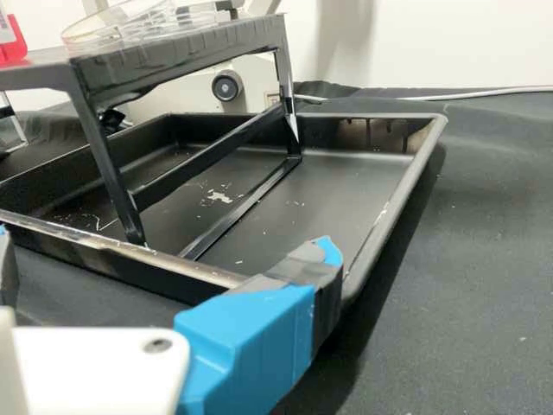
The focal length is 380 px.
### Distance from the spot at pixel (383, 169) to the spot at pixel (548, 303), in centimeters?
Looks like 19.3 cm.

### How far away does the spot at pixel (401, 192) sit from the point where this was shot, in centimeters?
It's about 24.2 cm away.

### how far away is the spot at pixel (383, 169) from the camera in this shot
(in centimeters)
37.7 cm or so.

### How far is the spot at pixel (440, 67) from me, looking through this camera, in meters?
About 0.612 m.

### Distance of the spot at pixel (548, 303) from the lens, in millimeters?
Approximately 210 mm.

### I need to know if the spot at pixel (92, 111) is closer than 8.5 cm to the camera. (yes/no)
no

